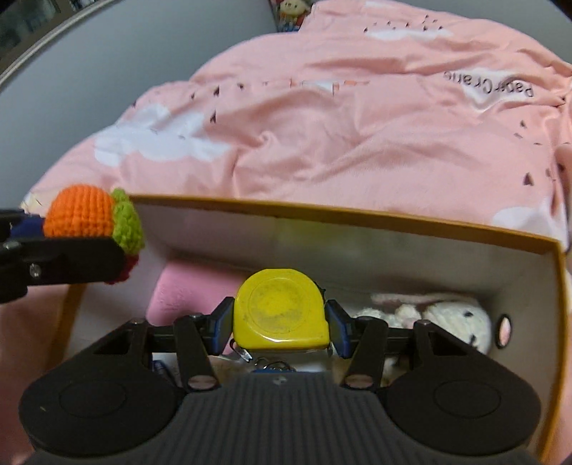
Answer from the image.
Input: At what distance from the camera does the yellow tape measure @ [280, 309] appear?
Output: 12.6 centimetres
Input: What's the range from the camera to the open box @ [357, 216]?
Output: 11.5 centimetres
Input: Please tell me the depth of the white plush toy @ [446, 318] as seen from the camera.
Output: 13.4 centimetres
Input: Give me the range from the camera to the surface at [413, 237].
Output: 11.6 centimetres
Input: Give the depth of the surface at [385, 61] relative to the camera.
Output: 33.4 centimetres
